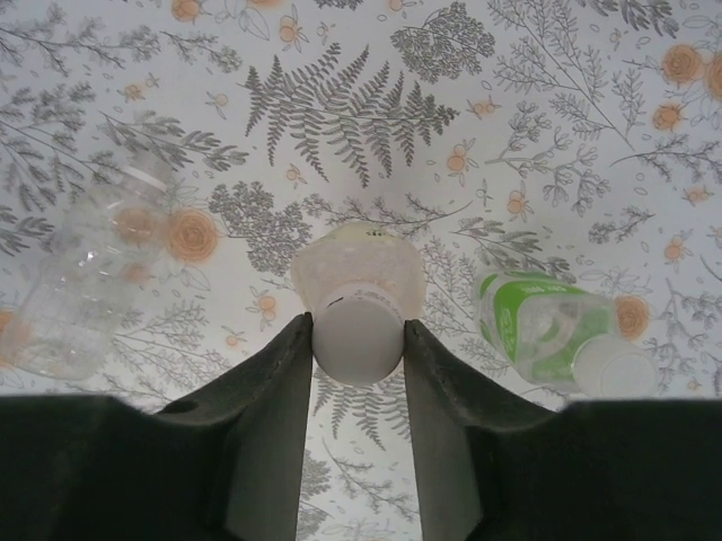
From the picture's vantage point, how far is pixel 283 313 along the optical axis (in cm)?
35.5

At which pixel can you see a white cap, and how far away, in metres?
(357, 344), 0.141 metres

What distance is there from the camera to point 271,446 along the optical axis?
0.081 meters

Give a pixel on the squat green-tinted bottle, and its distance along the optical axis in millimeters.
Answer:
(539, 327), 250 millimeters

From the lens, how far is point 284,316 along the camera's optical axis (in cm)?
35.5

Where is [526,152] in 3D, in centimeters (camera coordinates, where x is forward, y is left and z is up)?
(34.1, -12.6, 9.0)

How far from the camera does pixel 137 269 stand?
0.343 metres

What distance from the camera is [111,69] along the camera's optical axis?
317 mm

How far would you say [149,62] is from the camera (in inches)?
12.51

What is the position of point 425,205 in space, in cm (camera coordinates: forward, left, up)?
(34.5, -4.9, 4.9)

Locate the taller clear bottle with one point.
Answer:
[359,268]

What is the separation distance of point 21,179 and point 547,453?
1.326ft

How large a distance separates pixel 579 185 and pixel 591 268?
69 millimetres

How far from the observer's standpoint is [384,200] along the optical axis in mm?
343

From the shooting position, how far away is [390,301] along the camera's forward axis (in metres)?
0.148

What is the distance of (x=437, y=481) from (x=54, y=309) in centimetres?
36.7

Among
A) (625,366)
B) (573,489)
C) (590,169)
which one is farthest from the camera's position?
(590,169)

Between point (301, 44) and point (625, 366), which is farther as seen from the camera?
point (301, 44)

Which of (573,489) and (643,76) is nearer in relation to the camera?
(573,489)

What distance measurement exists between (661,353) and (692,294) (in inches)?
2.17
